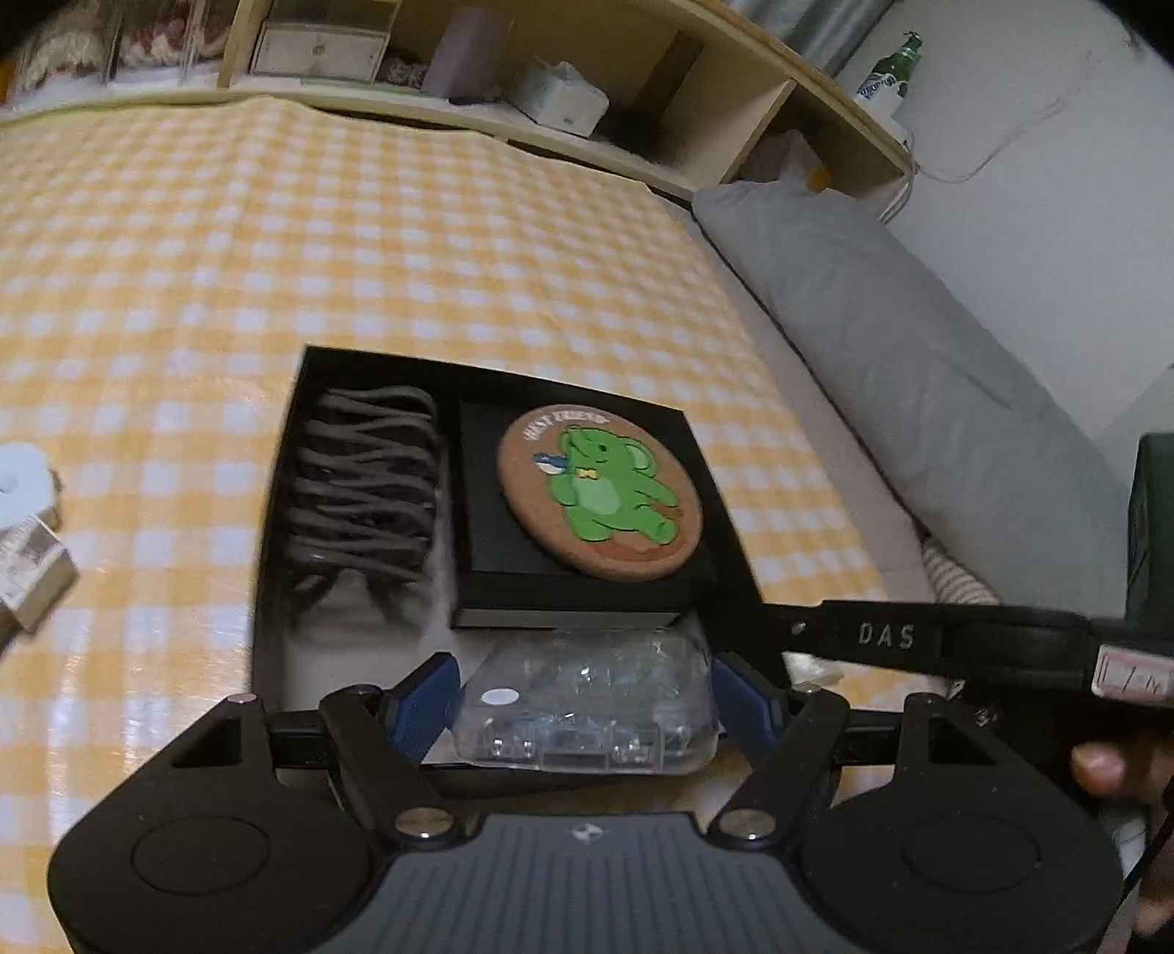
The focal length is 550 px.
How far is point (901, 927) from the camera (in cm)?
3.8
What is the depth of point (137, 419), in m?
0.208
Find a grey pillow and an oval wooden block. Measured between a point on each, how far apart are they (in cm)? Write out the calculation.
Grey pillow: pixel (968, 439), depth ≈ 45.5 cm
Oval wooden block: pixel (588, 481), depth ≈ 23.9 cm
Offset across the image ≈ 40.0 cm
Depth offset = 45.5 − 23.9 = 21.6 cm
Total distance = √(offset across the image² + depth offset²) = √(40.0² + 21.6²) = 45.5 cm
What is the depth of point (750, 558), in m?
0.353
